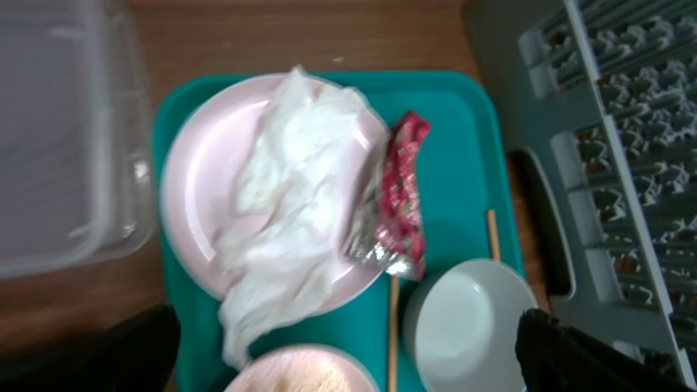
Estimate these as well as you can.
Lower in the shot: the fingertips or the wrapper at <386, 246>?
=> the fingertips
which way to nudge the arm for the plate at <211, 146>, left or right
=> left
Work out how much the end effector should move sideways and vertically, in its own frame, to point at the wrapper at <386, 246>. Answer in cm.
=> right: 2.7 and down: 7.6
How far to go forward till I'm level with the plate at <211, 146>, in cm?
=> 18.6
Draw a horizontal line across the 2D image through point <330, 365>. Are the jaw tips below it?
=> no
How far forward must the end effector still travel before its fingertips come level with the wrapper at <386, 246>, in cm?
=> 14.9
